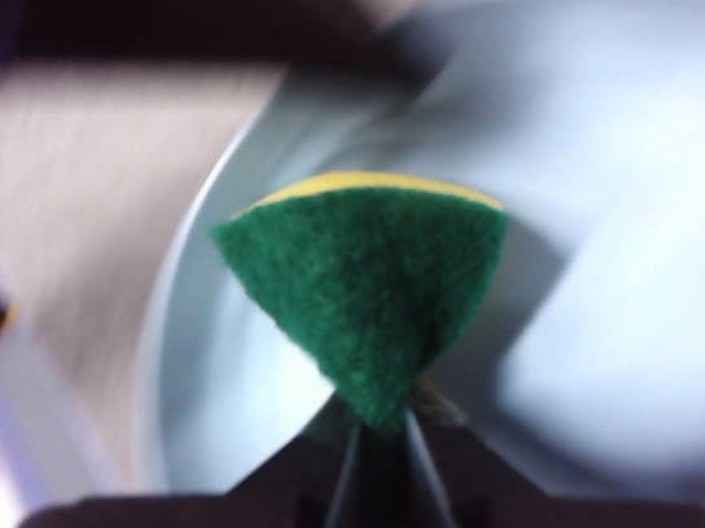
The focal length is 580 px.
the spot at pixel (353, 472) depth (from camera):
3.6 in
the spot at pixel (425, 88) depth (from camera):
5.9 in
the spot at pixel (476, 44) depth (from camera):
5.5 in
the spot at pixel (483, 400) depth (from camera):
6.1 in
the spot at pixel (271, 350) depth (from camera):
7.4 in
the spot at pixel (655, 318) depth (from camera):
5.3 in
